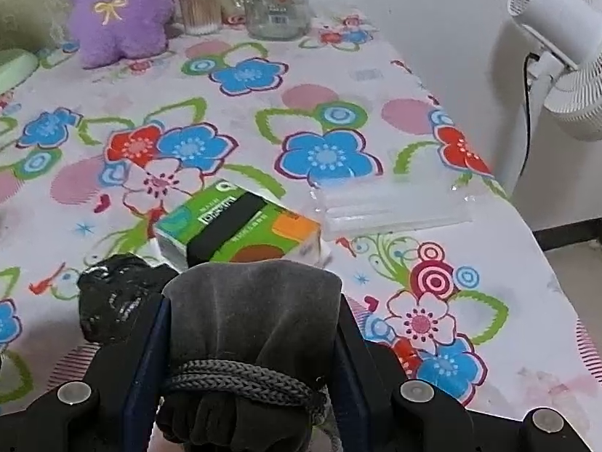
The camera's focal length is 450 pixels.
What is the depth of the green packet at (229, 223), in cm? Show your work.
Actual size ≈ 8.2 cm
Opposite edges: (155, 226), (312, 220)
Size in the image = √((312 - 155)² + (226 - 220)²) = 157 px
Depth = focal length × actual size / size in the image = 450 × 8.2 / 157 = 23.5 cm
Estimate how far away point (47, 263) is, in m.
0.284
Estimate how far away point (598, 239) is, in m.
1.065
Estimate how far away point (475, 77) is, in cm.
73.7
